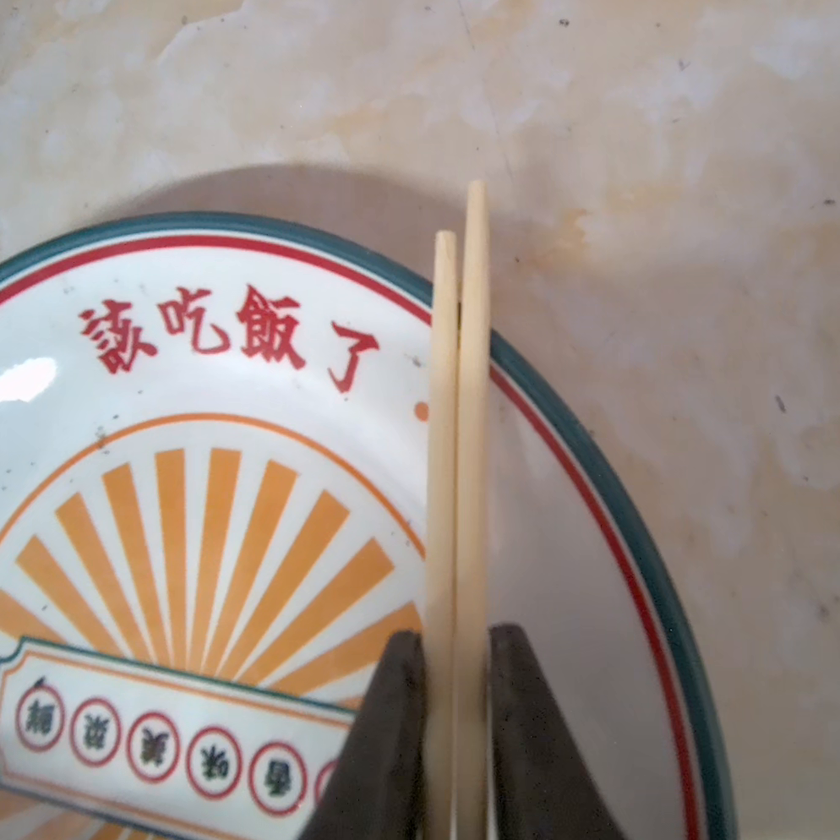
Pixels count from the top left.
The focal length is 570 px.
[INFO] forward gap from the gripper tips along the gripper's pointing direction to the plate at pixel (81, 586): 3 cm
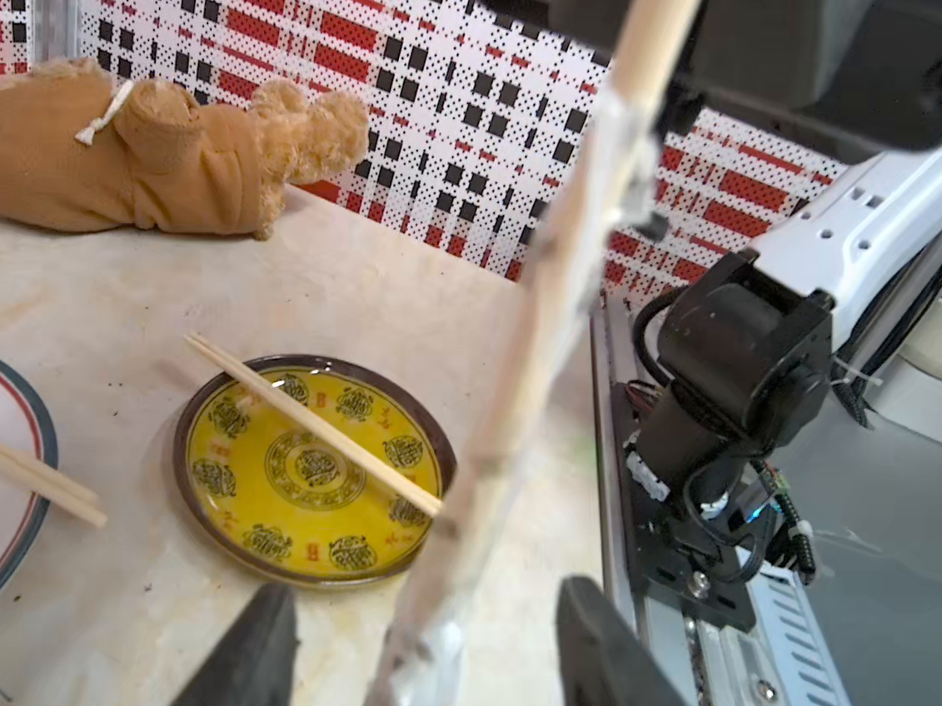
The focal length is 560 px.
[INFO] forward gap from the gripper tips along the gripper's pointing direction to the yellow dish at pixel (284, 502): 14 cm
